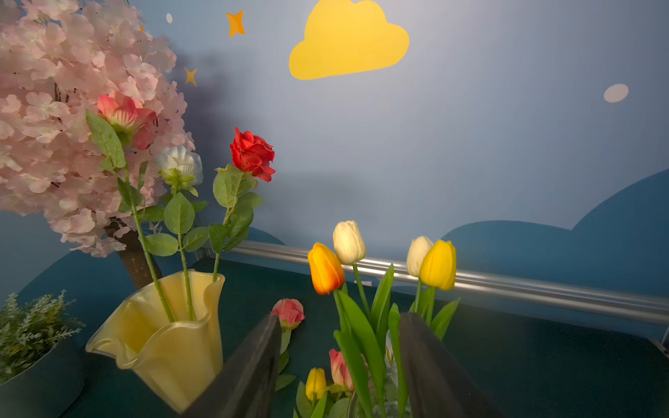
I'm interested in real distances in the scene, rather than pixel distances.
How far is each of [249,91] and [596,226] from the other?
2.368 ft

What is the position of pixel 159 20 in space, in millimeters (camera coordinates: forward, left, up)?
(560, 419, 398)

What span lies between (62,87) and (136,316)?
1.012 ft

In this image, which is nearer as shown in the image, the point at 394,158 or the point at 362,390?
the point at 362,390

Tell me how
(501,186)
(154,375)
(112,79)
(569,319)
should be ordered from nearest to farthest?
(154,375)
(112,79)
(501,186)
(569,319)

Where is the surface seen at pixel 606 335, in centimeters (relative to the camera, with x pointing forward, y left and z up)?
(43.9, -51.1, -24.2)

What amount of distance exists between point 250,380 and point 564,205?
1.763 ft

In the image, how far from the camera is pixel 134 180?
1.259 ft

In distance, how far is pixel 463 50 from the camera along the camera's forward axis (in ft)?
1.27

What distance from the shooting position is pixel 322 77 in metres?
0.49

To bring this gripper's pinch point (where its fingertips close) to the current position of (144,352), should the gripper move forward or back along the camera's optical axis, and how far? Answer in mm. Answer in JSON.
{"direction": "forward", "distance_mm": 174}

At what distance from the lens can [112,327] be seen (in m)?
0.30

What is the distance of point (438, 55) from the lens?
40.2cm

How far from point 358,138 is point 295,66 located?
19.3 centimetres

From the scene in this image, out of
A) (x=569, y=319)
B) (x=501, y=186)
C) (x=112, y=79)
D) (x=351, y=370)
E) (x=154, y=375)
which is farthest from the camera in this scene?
(x=569, y=319)

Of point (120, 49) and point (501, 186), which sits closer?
point (120, 49)

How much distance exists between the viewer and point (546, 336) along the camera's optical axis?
454 mm

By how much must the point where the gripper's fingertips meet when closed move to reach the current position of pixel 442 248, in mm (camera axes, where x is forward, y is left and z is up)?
(140, -108, 4)

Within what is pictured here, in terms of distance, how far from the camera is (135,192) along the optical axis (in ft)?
1.17

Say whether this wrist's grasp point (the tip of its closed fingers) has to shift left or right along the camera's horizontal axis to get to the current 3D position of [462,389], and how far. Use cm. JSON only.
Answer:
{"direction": "right", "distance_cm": 3.2}

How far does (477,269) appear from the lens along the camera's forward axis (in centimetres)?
50.8

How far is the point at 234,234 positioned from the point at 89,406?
1.444 feet

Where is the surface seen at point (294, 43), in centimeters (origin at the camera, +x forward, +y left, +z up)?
(47.9, 8.2, 29.6)

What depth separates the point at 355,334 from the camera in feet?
0.79

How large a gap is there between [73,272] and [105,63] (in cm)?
57.7

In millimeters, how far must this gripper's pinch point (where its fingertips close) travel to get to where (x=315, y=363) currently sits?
457

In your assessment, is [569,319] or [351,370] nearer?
[351,370]
